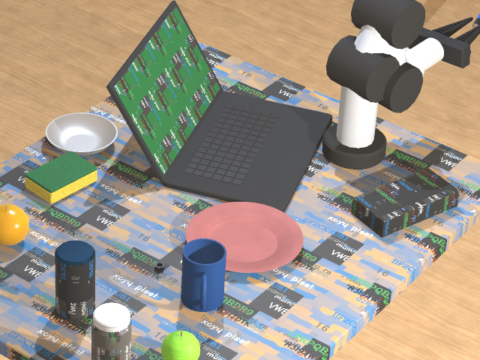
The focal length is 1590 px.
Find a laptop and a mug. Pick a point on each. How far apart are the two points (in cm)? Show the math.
Laptop: at (211, 123), depth ≈ 312.8 cm
Mug: at (203, 274), depth ≈ 261.3 cm
Gap in the image plane ≈ 26.7 cm
Depth gap = 312.8 - 261.3 = 51.5 cm
Straight-line distance = sqrt(gap in the image plane^2 + depth gap^2) = sqrt(26.7^2 + 51.5^2) = 58.0 cm
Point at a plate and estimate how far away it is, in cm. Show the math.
Location: (249, 235)
Opposite edges: (186, 237), (302, 237)
Apparent size = 302 - 186 = 116 px
True size ≈ 20.7 cm
Depth = focal length * true size / apparent size = 1590 * 20.7 / 116 = 283.7 cm
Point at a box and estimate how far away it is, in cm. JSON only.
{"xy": [405, 202], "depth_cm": 289.9}
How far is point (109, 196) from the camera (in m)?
2.929
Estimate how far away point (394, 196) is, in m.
2.912
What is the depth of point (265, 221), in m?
2.878
